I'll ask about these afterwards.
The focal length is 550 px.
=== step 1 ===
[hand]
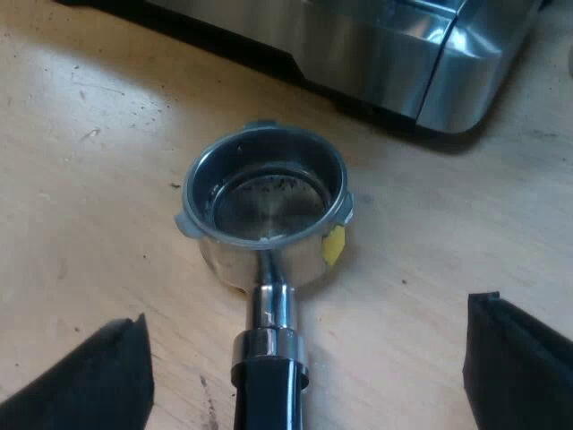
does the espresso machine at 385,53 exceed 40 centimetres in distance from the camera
No

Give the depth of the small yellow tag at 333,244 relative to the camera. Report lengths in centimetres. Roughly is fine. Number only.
20

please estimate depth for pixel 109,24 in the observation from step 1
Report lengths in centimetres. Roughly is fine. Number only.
31

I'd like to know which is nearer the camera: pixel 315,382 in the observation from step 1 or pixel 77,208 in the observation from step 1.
pixel 315,382 in the observation from step 1

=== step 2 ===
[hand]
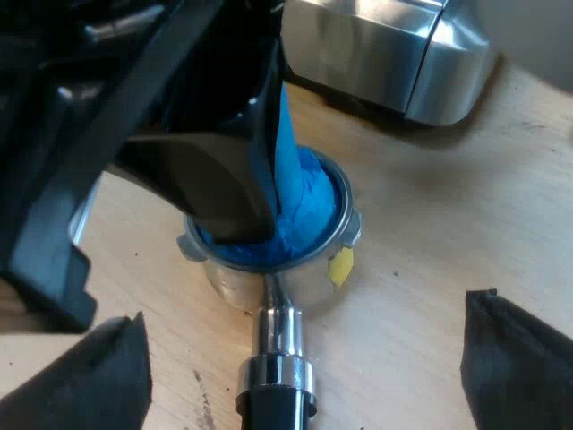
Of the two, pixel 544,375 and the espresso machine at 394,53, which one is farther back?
espresso machine at 394,53

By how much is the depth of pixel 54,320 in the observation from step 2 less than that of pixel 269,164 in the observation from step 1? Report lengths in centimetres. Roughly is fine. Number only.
13

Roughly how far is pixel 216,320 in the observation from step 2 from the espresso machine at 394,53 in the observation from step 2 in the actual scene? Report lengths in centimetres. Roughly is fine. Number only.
13

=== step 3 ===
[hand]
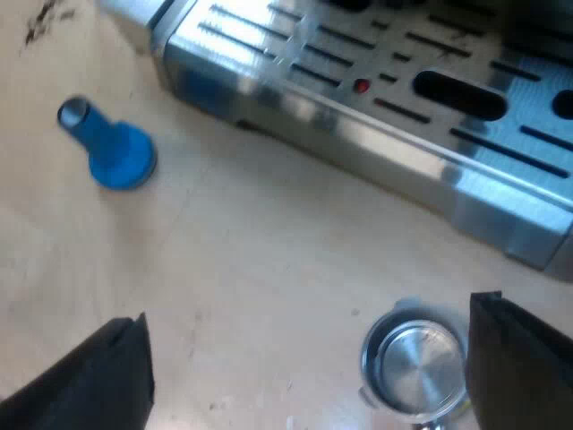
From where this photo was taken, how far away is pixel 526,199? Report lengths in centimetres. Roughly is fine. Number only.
29

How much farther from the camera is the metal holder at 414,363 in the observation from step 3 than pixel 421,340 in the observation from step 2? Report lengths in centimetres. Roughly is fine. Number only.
11

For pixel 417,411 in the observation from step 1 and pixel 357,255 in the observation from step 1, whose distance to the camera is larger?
pixel 357,255 in the observation from step 1

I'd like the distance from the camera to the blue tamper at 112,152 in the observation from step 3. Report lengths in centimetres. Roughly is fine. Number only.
39

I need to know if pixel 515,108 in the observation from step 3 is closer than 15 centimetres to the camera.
No

